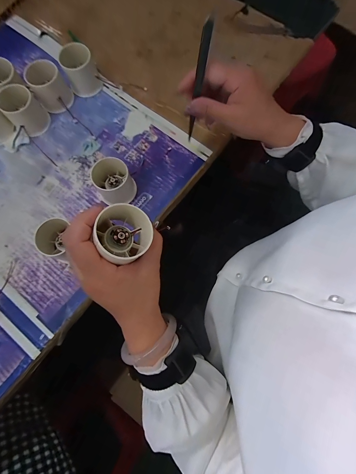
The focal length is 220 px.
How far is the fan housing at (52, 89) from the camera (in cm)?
35.3
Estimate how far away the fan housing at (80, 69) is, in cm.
36.1
